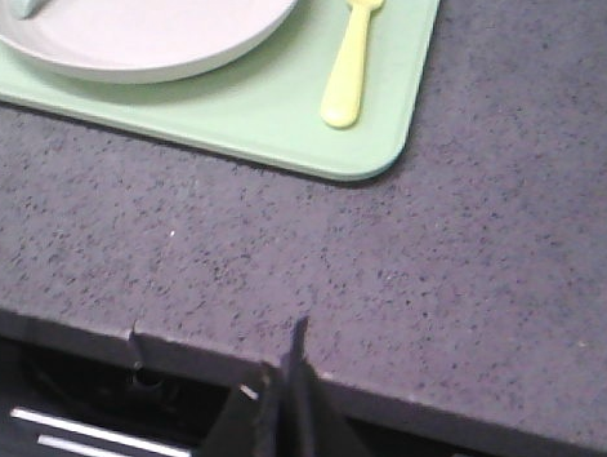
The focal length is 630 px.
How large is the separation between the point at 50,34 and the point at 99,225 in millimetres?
155

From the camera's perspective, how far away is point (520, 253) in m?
0.339

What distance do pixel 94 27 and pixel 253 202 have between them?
17.4cm

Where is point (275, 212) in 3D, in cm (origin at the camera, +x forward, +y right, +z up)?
(34.5, -1.5, 0.9)

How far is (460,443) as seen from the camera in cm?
31.2

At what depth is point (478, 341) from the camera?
1.013 ft

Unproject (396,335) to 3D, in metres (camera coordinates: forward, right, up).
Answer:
(0.308, 0.044, -0.051)

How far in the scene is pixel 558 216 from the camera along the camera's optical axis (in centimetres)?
35.5

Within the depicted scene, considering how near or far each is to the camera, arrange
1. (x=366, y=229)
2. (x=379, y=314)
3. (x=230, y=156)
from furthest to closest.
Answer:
(x=230, y=156), (x=366, y=229), (x=379, y=314)

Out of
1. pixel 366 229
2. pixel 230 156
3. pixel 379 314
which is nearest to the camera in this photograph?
pixel 379 314

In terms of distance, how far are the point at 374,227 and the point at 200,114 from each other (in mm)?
126

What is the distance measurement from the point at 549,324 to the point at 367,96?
0.558 feet

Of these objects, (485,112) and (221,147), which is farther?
(485,112)

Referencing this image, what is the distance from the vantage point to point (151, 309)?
0.307m

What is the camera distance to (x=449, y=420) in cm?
29.5

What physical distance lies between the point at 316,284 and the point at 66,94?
0.645 feet

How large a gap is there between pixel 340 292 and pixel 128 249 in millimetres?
112

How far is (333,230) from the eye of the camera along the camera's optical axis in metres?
0.340

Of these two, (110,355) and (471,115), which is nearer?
(110,355)

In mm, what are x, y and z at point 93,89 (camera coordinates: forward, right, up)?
(386, -129, 85)

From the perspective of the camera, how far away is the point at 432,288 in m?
0.324

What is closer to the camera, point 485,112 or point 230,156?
point 230,156

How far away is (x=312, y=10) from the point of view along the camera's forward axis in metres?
0.439
